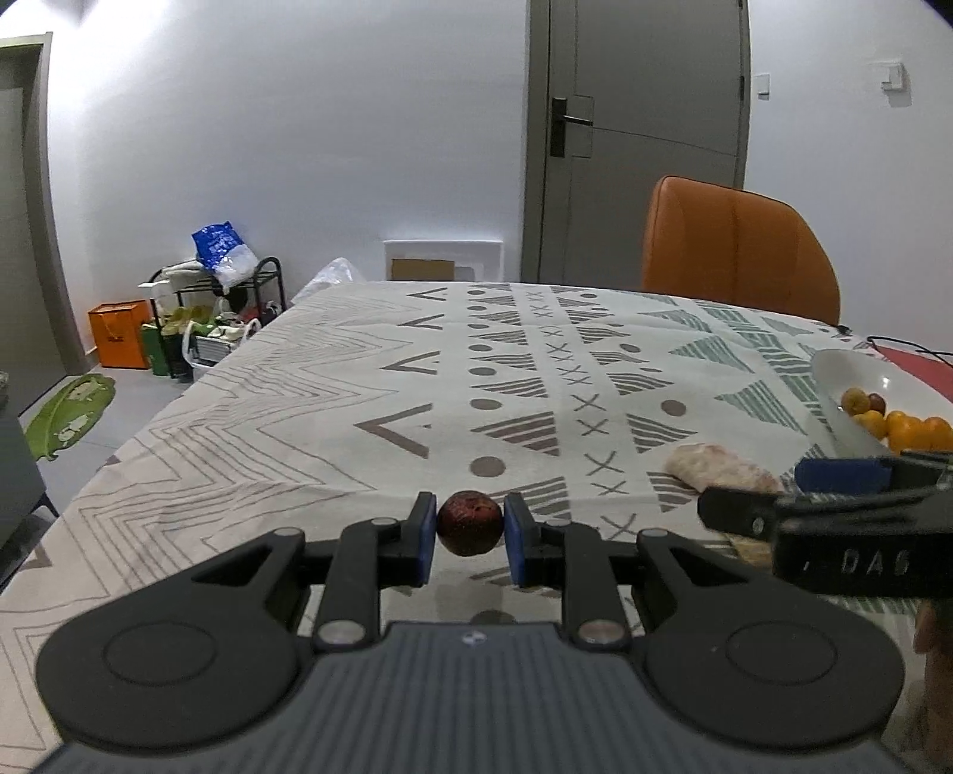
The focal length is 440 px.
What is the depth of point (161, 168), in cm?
144.1
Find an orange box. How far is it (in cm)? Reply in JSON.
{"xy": [114, 323], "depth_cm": 167.5}
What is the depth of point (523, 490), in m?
0.215
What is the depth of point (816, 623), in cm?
4.9
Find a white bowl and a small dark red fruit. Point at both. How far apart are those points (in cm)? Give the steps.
White bowl: pixel (838, 369), depth: about 28.3 cm
Small dark red fruit: pixel (468, 520), depth: about 12.9 cm
Gap in the image plane: about 32.0 cm
Depth gap = 28.3 - 12.9 = 15.4 cm
Distance = sqrt(gap in the image plane^2 + depth gap^2) = sqrt(32.0^2 + 15.4^2) = 35.5 cm
